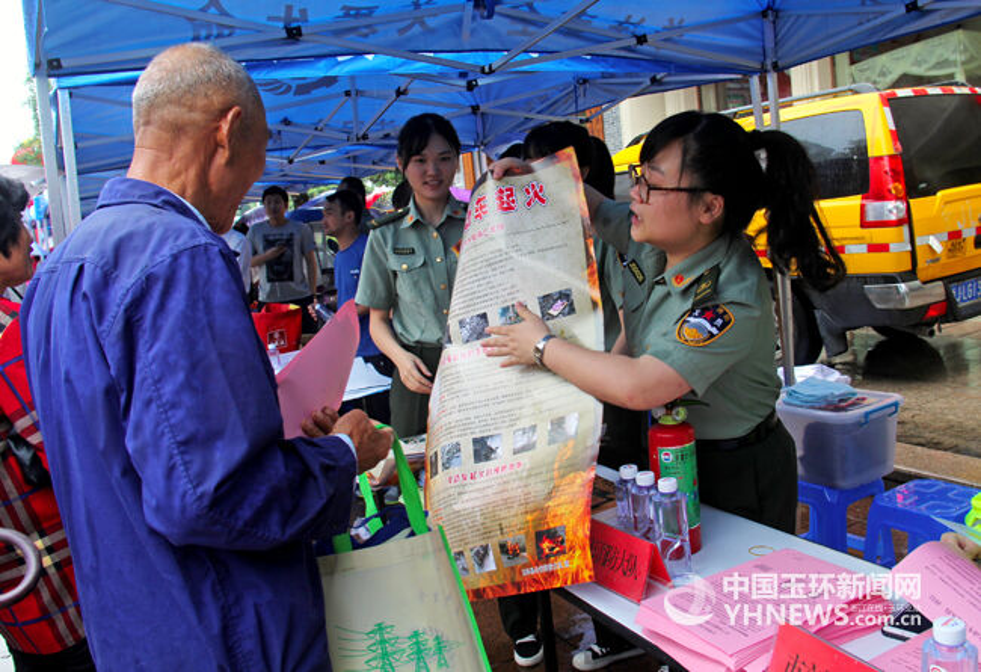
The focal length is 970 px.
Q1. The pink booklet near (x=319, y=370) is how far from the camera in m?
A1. 1.61 metres

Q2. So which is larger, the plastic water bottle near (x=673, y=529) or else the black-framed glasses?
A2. the plastic water bottle

